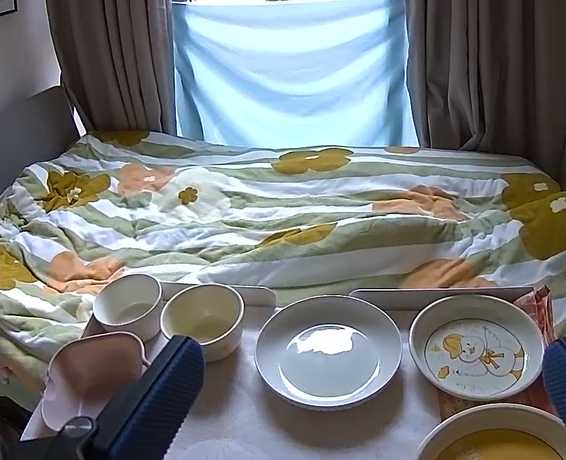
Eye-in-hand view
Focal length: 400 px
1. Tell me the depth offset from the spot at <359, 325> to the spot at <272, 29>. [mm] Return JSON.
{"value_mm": 993}
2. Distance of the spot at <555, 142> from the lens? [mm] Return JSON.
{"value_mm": 1253}
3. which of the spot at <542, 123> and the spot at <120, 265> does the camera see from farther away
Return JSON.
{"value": "spot at <542, 123>"}
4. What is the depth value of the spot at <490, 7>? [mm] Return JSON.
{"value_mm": 1101}
